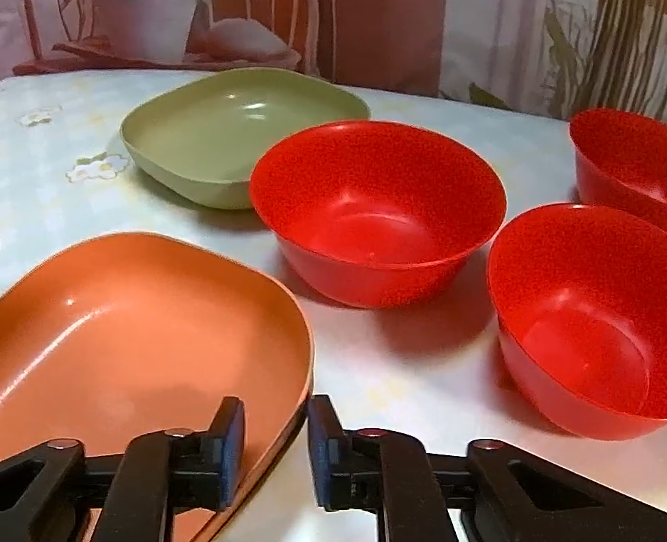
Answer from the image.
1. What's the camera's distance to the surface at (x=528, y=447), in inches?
7.8 in
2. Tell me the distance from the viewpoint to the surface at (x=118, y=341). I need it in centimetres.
20.6 cm
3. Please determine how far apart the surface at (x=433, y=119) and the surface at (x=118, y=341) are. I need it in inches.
11.7 in
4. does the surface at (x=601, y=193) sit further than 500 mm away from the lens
no
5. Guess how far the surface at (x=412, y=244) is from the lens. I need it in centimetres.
28.1 cm
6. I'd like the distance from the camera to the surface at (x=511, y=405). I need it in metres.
0.213 m
